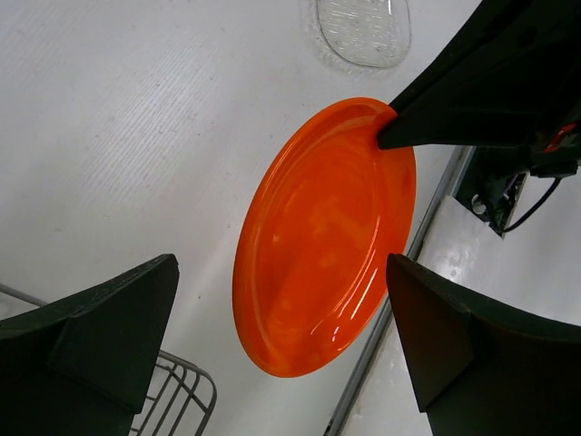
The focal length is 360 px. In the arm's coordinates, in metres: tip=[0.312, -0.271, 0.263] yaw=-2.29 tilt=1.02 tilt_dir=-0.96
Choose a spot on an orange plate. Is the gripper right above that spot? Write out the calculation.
Orange plate: pixel (327, 236)
Spot straight below the gripper: (265, 261)
Gap right in the picture ≈ 0.044 m
Gap up in the picture ≈ 0.013 m
Picture right, in the arm's axes = (cos(yaw), sin(yaw)) = (cos(-2.29), sin(-2.29)) = (-0.659, -0.752)
Picture up, in the arm's axes = (-sin(yaw), cos(yaw)) = (0.752, -0.659)
Move = gap right × picture right + gap up × picture up = 0.044 × (-0.659, -0.752) + 0.013 × (0.752, -0.659) = (-0.019, -0.042) m
Target = tip + move = (0.312, -0.271) + (-0.019, -0.042) = (0.293, -0.313) m
Distance to move = √((-0.019)² + (-0.042)²) = 0.046 m
Lined up (within 0.02 m)? 0.046 ≥ 0.02, so no
